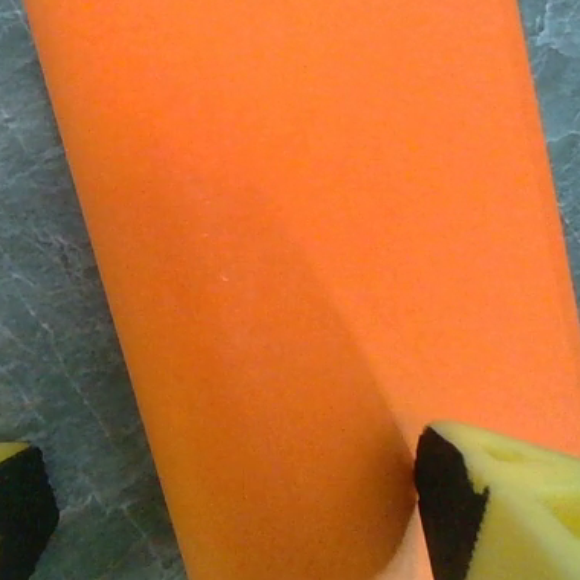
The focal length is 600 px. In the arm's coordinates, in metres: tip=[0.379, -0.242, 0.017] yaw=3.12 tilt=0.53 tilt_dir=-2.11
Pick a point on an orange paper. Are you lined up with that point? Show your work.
Orange paper: at (304, 144)
Going straight down, the gripper lands at: (210, 455)
Gap right in the image ≈ 0.016 m
Gap up in the image ≈ 0.049 m
Image right, in the arm's axes = (cos(yaw), sin(yaw)) = (cos(3.12), sin(3.12)) = (-1.000, 0.022)
Image up, in the arm's axes = (-sin(yaw), cos(yaw)) = (-0.022, -1.000)
Move = gap right × image right + gap up × image up = 0.016 × (-1.000, 0.022) + 0.049 × (-0.022, -1.000) = (-0.017, -0.049) m
New position = tip + move = (0.379, -0.242) + (-0.017, -0.049) = (0.362, -0.291) m
Distance to move = √((-0.017)² + (-0.049)²) = 0.052 m
Lined up (within 0.02 m)? 0.052 ≥ 0.02, so no
